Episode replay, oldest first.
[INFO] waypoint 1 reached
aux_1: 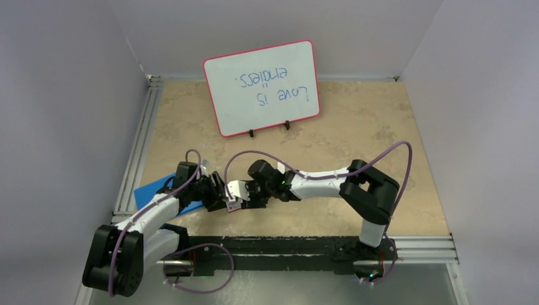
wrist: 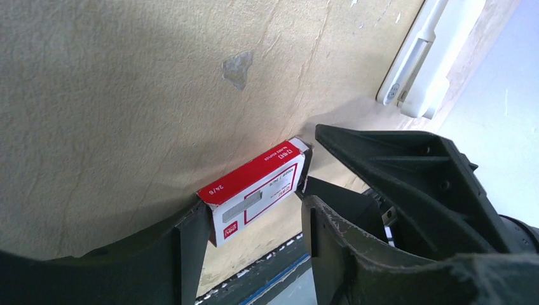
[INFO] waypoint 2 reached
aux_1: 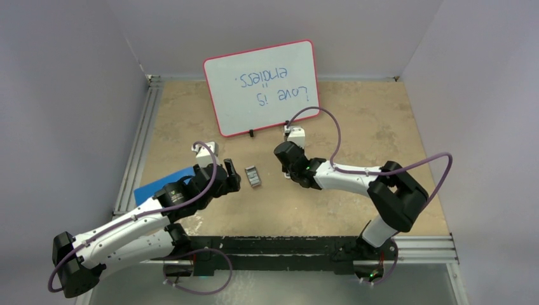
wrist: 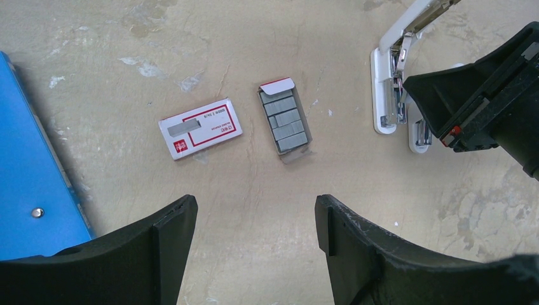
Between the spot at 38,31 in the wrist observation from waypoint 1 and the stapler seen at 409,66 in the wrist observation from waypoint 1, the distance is 246 millimeters.
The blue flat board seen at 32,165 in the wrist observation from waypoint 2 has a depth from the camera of 202 millimeters.
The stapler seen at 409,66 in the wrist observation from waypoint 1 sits 234 millimeters from the camera.
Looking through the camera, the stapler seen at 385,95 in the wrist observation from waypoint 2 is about 319 millimeters away.
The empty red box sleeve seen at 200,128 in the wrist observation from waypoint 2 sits 249 millimeters from the camera.
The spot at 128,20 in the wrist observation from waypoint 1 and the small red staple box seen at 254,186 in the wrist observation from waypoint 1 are 96 millimeters apart.
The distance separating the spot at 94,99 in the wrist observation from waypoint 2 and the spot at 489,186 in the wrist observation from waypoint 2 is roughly 516 millimeters.
